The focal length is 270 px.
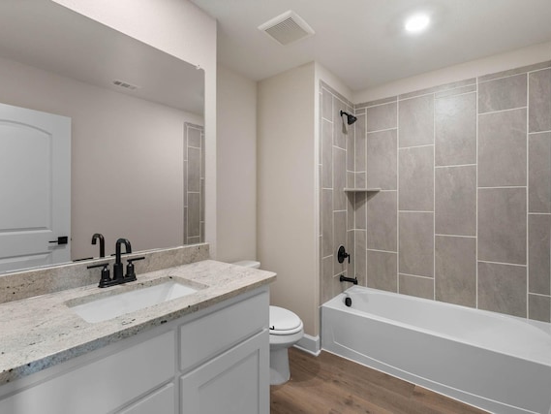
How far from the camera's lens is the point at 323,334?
2427 millimetres

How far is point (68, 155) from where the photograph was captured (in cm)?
119

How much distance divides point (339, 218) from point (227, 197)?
1.12 m

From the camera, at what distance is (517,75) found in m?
2.14

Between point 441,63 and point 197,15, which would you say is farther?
point 441,63

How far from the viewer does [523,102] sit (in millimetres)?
2122

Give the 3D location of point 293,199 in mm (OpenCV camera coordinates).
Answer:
(168, -70, 2464)

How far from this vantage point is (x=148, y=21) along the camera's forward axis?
1429 millimetres

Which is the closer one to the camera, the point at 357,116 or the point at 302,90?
the point at 302,90

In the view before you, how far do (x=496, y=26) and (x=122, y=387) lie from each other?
286cm

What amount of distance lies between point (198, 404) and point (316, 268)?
4.92 feet

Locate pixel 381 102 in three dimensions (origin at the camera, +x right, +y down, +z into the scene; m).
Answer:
(1.09, -1.08, 2.80)

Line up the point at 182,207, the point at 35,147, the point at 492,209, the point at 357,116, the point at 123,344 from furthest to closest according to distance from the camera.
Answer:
the point at 357,116 > the point at 492,209 > the point at 182,207 > the point at 35,147 > the point at 123,344

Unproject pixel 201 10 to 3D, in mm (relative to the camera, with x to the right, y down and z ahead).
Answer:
(-459, -1227, 1695)

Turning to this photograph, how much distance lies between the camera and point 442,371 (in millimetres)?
1878

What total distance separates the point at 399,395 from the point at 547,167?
2.01m

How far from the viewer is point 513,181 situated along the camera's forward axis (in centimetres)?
216

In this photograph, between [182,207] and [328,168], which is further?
[328,168]

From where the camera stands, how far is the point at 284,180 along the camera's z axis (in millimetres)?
2531

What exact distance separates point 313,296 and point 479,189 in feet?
5.53

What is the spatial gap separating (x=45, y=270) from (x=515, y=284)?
3077 mm

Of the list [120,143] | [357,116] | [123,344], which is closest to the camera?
[123,344]

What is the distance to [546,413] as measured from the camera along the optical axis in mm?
1564
